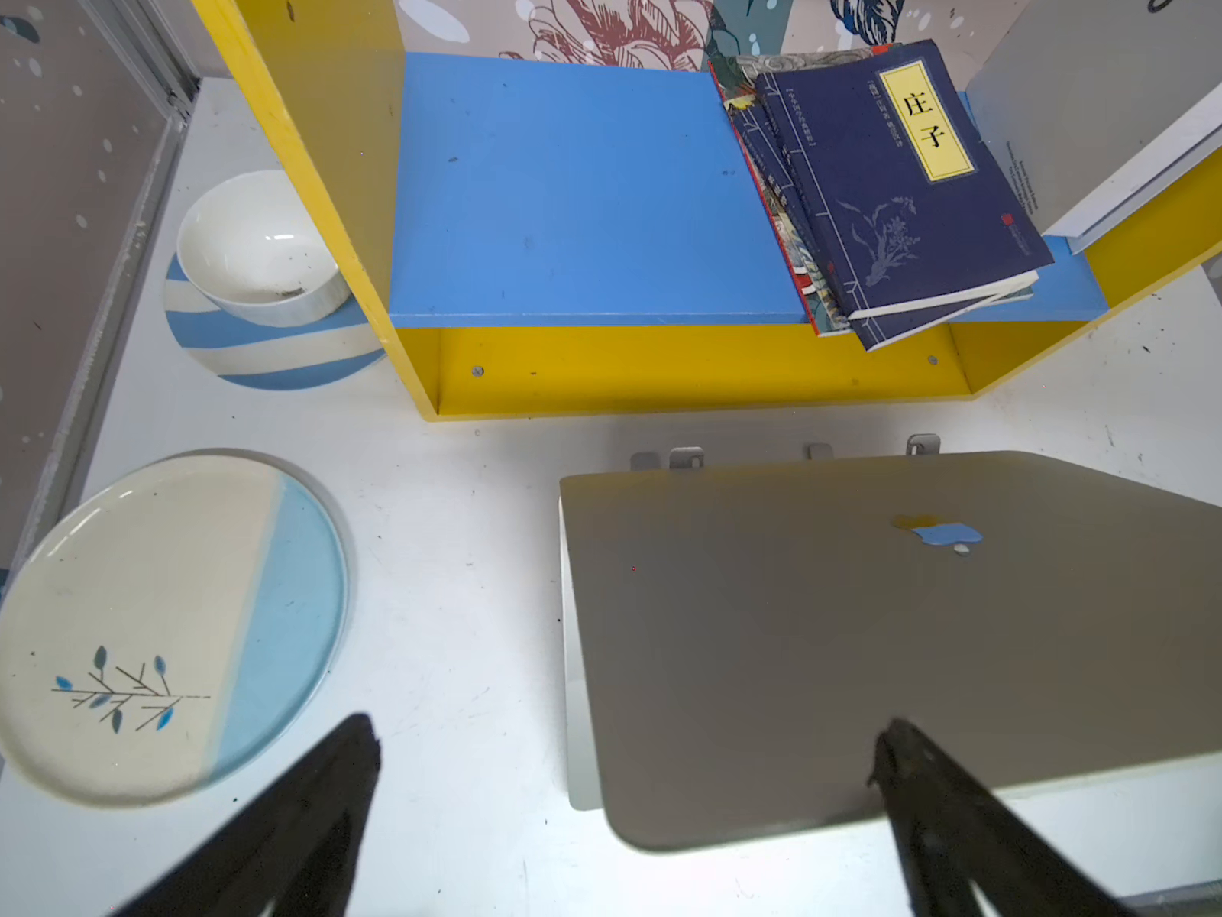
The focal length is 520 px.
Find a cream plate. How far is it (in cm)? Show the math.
Location: (166, 632)
Opposite edges: (69, 514), (258, 751)
Apparent size = √((258 - 69)² + (751 - 514)²) = 303 px
Real size ≈ 20.4 cm
Distance from the camera = focal length × real size / apparent size = 520 × 20.4 / 303 = 35.0 cm
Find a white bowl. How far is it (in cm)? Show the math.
Location: (257, 262)
Opposite edges: (216, 187), (292, 326)
Apparent size = √((292 - 216)² + (326 - 187)²) = 158 px
Real size ≈ 11.5 cm
Distance from the camera = focal length × real size / apparent size = 520 × 11.5 / 158 = 37.8 cm
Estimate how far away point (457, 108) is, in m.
0.348
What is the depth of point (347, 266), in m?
0.252
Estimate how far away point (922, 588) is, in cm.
19.3
